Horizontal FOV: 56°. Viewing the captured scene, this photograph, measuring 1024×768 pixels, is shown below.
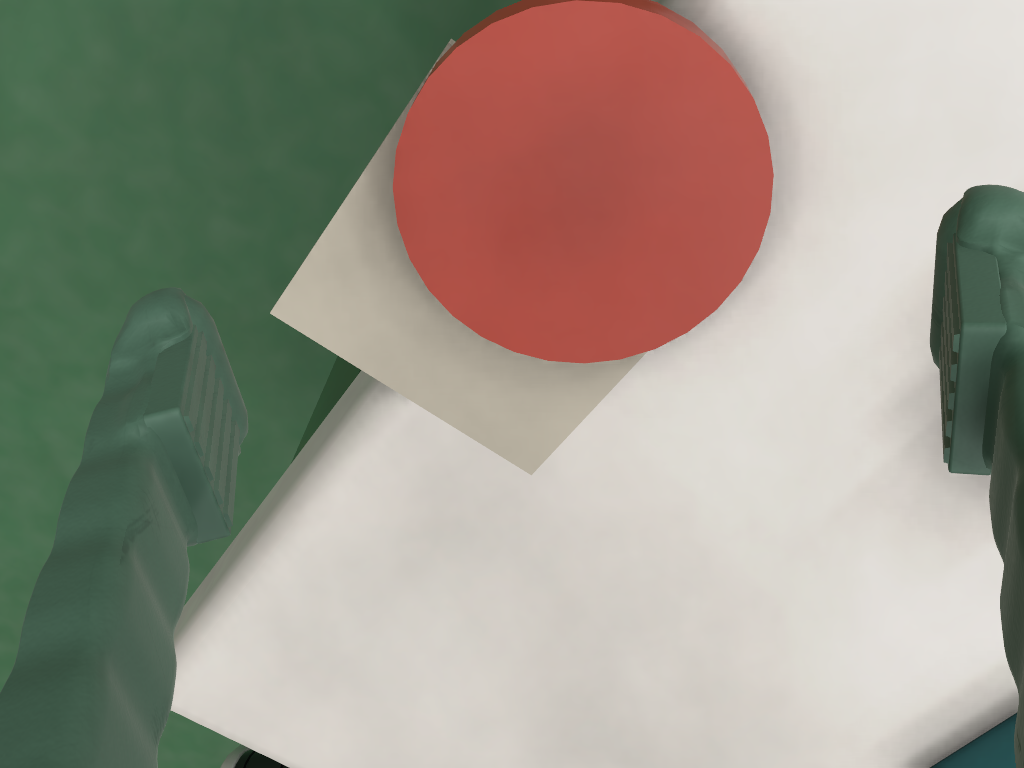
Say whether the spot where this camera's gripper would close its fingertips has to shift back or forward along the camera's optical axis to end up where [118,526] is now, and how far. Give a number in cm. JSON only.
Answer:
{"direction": "back", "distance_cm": 5.0}

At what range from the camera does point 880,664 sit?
0.361 metres

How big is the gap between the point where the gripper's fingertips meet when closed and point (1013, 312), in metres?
0.074

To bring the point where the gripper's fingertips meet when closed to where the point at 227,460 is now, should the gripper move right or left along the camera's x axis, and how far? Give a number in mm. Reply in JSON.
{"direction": "left", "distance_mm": 59}

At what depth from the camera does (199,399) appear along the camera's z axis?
159mm

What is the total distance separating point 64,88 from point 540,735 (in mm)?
934

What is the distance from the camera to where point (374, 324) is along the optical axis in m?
0.299

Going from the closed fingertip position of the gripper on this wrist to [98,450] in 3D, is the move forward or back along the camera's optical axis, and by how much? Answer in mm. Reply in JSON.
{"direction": "back", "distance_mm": 33}

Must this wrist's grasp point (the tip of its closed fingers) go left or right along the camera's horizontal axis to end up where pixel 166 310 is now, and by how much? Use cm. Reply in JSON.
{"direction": "left", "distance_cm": 6.9}

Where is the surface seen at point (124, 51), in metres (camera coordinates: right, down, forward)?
(-0.406, -0.348, 1.018)

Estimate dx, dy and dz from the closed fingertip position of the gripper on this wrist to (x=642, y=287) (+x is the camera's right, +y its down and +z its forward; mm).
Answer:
(27, -15, 93)

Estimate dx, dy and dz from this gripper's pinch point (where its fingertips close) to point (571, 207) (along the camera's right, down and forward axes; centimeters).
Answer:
(0.6, -3.5, 8.2)

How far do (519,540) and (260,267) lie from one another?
2.867 feet

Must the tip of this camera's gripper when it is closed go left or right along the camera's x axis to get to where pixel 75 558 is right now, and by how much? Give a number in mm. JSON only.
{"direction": "left", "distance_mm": 64}

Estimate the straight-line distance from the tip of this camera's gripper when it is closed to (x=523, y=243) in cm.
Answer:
9.3

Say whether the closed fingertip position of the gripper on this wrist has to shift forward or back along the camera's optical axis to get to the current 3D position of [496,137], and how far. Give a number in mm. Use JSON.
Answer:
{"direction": "forward", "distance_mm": 74}

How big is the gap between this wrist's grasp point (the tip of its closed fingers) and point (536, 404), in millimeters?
136

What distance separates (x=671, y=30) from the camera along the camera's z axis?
233mm

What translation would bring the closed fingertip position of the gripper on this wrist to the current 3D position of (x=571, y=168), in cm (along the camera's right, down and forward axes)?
(0.6, -4.4, 7.7)

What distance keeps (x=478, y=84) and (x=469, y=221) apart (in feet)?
0.120
